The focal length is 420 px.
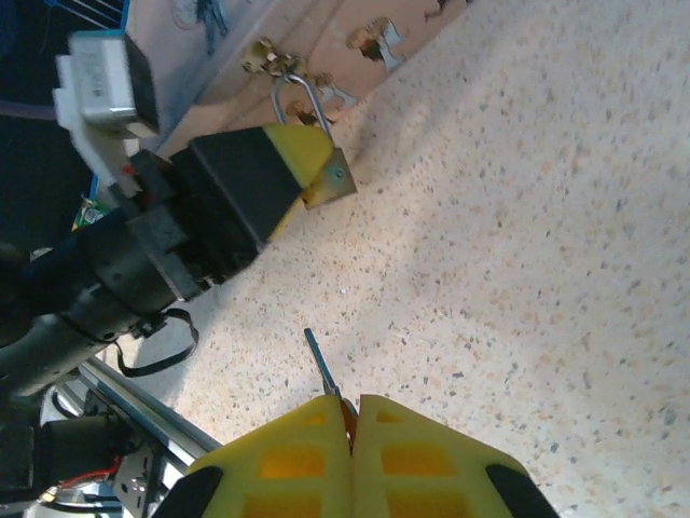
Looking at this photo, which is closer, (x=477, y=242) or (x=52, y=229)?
(x=477, y=242)

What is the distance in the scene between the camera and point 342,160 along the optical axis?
0.754 ft

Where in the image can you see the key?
(320, 364)

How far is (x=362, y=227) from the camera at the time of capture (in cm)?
25.1

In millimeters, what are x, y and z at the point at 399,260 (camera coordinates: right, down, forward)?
(29, -1, 229)

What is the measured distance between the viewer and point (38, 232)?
65.6cm

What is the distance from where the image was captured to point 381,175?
0.811 ft

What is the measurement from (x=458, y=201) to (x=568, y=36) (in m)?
0.09

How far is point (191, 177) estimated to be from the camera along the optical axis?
0.20m

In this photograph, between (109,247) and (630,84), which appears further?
(109,247)

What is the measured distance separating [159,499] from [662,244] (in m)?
0.42

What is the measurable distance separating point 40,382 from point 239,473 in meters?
0.20

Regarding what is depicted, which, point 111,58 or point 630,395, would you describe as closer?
point 630,395

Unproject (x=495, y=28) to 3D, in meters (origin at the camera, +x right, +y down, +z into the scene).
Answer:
(0.074, -0.117, 0.209)

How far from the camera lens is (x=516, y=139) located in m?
0.19

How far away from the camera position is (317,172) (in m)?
0.21

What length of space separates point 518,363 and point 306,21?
18.7 cm

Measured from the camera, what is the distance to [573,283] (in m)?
0.17
